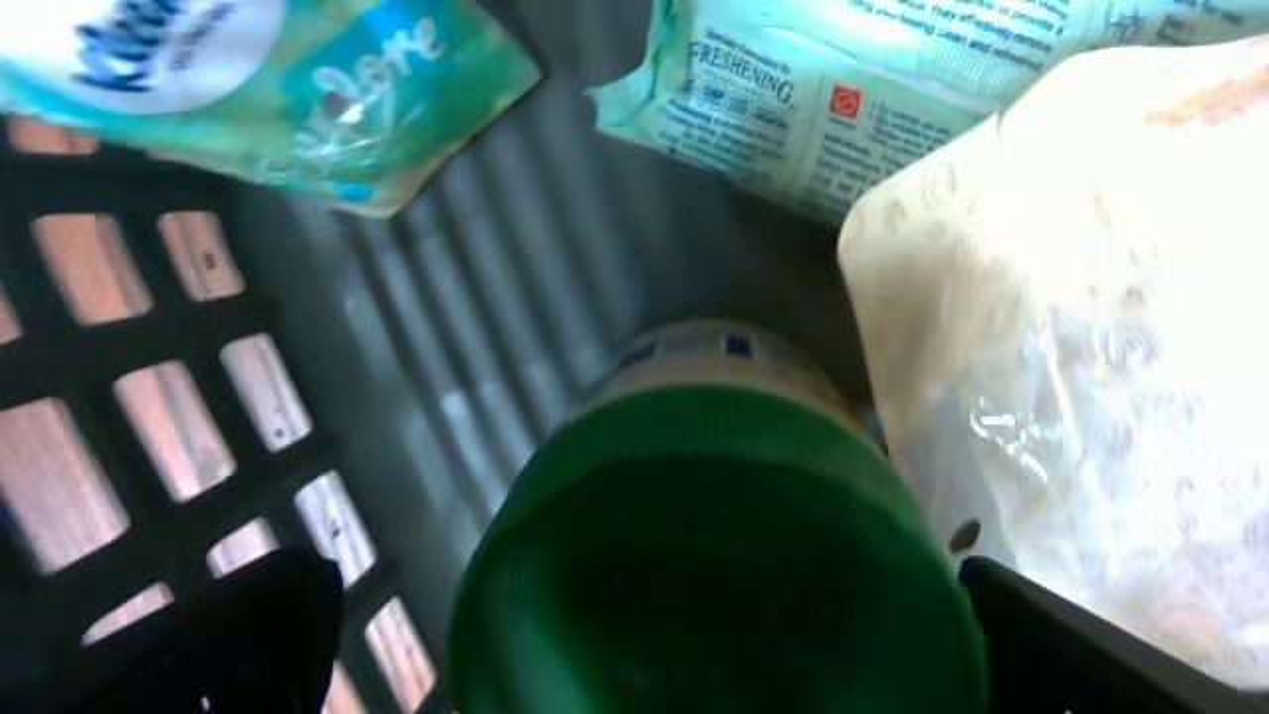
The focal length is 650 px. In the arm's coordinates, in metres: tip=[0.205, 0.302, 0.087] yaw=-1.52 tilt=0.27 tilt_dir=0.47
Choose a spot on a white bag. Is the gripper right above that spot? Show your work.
White bag: pixel (1091, 340)
Spot straight below the gripper: (630, 586)
Gap right in the image ~ 0.070 m
Gap up in the image ~ 0.035 m
Image right, in the arm's axes = (cos(yaw), sin(yaw)) = (cos(-1.52), sin(-1.52)) = (0.051, -0.999)
Image up, in the arm's axes = (-sin(yaw), cos(yaw)) = (0.999, 0.051)
Move = gap right * image right + gap up * image up = 0.070 * (0.051, -0.999) + 0.035 * (0.999, 0.051) = (0.039, -0.068) m
New position = tip + move = (0.205, 0.302) + (0.039, -0.068) = (0.244, 0.234) m
Distance to move = sqrt(0.039**2 + (-0.068)**2) = 0.078 m
Lined up (within 0.02 m)? 0.078 >= 0.02, so no
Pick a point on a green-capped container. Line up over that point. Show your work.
Green-capped container: pixel (683, 504)
Spot straight below the gripper: (630, 586)
Gap right in the image ~ 0.008 m
Gap up in the image ~ 0.022 m
Image right, in the arm's axes = (cos(yaw), sin(yaw)) = (cos(-1.52), sin(-1.52)) = (0.051, -0.999)
Image up, in the arm's axes = (-sin(yaw), cos(yaw)) = (0.999, 0.051)
Move = gap right * image right + gap up * image up = 0.008 * (0.051, -0.999) + 0.022 * (0.999, 0.051) = (0.022, -0.007) m
New position = tip + move = (0.205, 0.302) + (0.022, -0.007) = (0.227, 0.295) m
Distance to move = sqrt(0.022**2 + (-0.007)**2) = 0.023 m
Lined up before the move (within 0.02 m)? 0.023 >= 0.02, so no
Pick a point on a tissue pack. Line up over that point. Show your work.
Tissue pack: pixel (258, 72)
Spot straight below the gripper: (630, 586)
Gap right in the image ~ -0.060 m
Gap up in the image ~ 0.075 m
Image right, in the arm's axes = (cos(yaw), sin(yaw)) = (cos(-1.52), sin(-1.52)) = (0.051, -0.999)
Image up, in the arm's axes = (-sin(yaw), cos(yaw)) = (0.999, 0.051)
Move = gap right * image right + gap up * image up = -0.060 * (0.051, -0.999) + 0.075 * (0.999, 0.051) = (0.072, 0.064) m
New position = tip + move = (0.205, 0.302) + (0.072, 0.064) = (0.277, 0.366) m
Distance to move = sqrt(0.072**2 + 0.064**2) = 0.096 m
Lined up before the move (within 0.02 m)? 0.096 >= 0.02, so no
